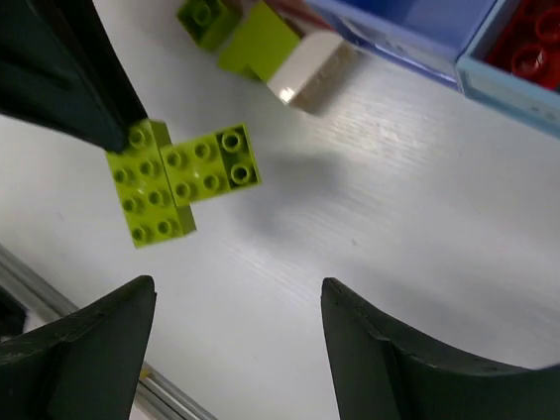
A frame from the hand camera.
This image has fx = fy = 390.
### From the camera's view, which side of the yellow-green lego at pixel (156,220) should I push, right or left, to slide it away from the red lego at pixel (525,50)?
right

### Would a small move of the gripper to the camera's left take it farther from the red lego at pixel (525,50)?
yes

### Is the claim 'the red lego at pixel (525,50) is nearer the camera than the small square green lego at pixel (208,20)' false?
no

